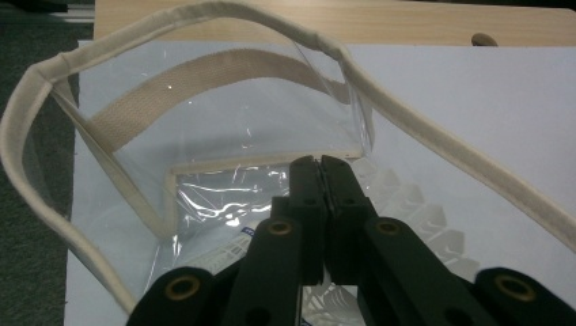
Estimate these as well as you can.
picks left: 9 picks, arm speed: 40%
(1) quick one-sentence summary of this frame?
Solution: A dark gripper with its fingers together is over a clear plastic bag with beige fabric trim, on a white sheet on a wooden table.
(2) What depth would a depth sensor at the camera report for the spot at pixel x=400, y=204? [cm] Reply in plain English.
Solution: In this image, the depth of the spot at pixel x=400, y=204 is roughly 31.9 cm.
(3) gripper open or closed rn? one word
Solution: Closed
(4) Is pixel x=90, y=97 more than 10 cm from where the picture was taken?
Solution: yes
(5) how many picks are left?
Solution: There are 9 picks left.
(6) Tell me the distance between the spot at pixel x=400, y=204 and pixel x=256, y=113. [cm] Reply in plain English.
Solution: The segment joining the spot at pixel x=400, y=204 and pixel x=256, y=113 has a length of 18.5 cm.
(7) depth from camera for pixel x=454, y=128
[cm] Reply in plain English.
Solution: The depth at pixel x=454, y=128 is 36.7 cm.
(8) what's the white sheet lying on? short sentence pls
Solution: The white sheet is on a light wood tabletop.
